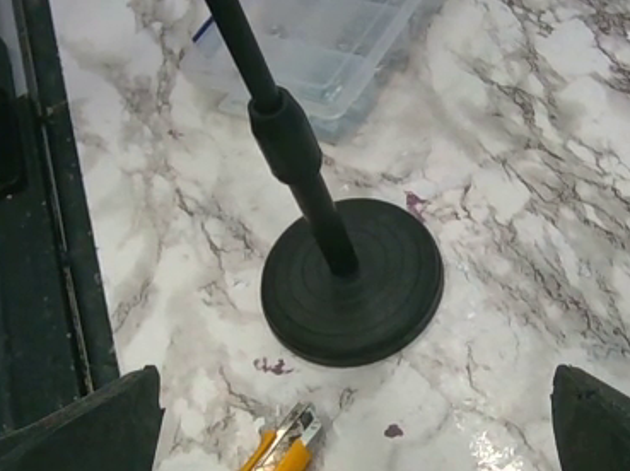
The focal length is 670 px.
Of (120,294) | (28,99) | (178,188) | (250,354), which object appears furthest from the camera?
(28,99)

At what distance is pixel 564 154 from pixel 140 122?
1.046 feet

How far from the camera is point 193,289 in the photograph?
435 millimetres

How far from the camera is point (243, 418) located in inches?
14.71

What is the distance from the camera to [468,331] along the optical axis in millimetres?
365

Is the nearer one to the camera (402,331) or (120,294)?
(402,331)

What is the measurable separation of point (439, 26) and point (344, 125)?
0.11 meters

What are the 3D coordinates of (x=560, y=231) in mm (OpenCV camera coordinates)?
(145, -3, 385)

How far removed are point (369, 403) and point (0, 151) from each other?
369 millimetres

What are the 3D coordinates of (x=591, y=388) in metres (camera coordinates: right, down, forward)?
(0.051, 0.028, 0.118)

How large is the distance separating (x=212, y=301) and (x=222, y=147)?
0.423 feet

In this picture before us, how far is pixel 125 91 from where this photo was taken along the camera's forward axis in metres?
0.57

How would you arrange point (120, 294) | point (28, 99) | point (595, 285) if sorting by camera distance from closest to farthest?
1. point (595, 285)
2. point (120, 294)
3. point (28, 99)

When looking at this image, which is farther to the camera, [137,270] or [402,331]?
[137,270]

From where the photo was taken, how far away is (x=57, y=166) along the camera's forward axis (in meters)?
0.55

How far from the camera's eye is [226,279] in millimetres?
433

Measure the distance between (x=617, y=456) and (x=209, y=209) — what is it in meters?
0.39

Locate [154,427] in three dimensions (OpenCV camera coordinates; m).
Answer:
(-0.036, 0.043, 0.150)

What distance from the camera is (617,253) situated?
36.7cm

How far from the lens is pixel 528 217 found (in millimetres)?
396

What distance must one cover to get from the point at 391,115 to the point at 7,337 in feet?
0.98

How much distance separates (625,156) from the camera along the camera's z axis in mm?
402

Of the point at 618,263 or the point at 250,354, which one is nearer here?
the point at 618,263
